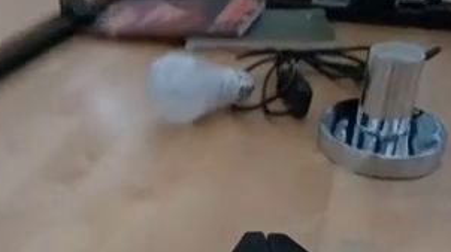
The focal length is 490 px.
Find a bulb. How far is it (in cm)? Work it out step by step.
Pixel: (194, 85)
Edges: (153, 99), (227, 67)
Apparent span = √((227 − 153)² + (99 − 67)²) = 81 px
Actual span ≈ 7.2 cm
Depth = focal length × actual span ÷ apparent span = 490 × 7.2 ÷ 81 = 43.6 cm
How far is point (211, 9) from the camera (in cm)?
61.9
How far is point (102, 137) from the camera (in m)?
0.388
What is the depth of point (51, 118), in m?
0.410
